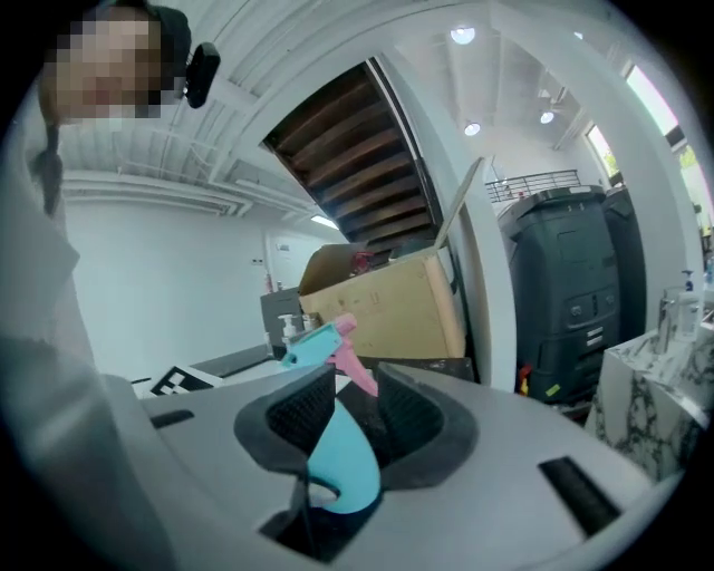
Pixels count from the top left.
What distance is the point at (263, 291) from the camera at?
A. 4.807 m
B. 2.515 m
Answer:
B
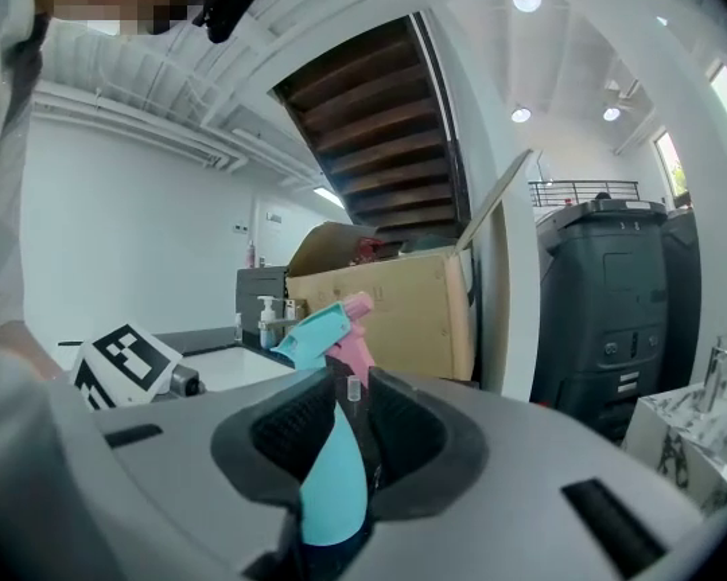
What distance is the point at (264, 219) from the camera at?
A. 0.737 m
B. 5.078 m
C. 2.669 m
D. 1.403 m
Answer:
C
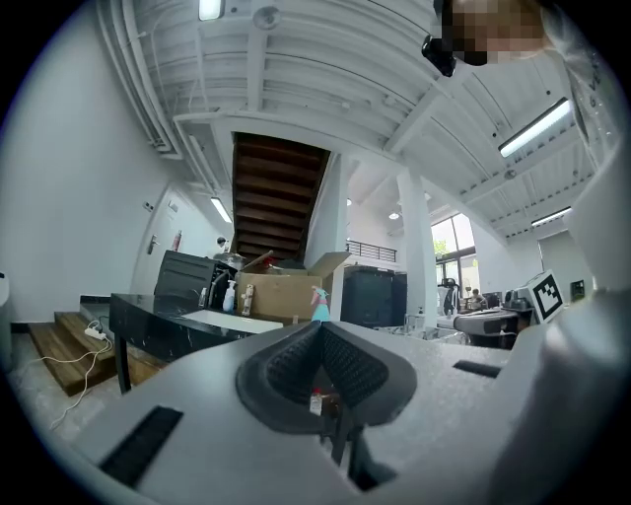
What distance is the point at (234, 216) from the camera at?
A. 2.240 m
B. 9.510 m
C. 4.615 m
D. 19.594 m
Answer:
A
